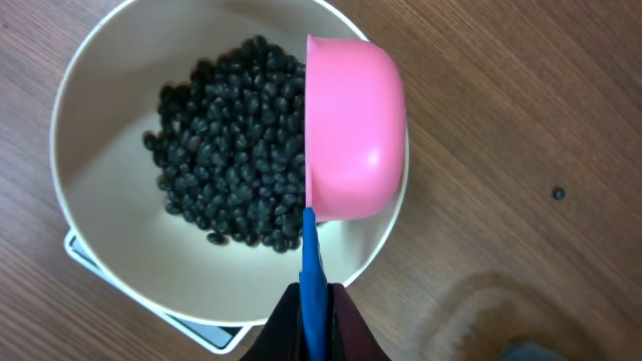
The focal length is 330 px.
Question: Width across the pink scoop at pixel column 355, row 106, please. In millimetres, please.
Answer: 38 mm

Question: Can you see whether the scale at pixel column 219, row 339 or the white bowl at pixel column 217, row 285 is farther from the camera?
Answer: the scale

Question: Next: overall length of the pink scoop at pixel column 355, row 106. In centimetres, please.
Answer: 7.0 cm

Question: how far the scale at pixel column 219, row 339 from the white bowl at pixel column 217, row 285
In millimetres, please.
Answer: 94 mm

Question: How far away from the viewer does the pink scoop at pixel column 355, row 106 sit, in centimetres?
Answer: 11.7 cm

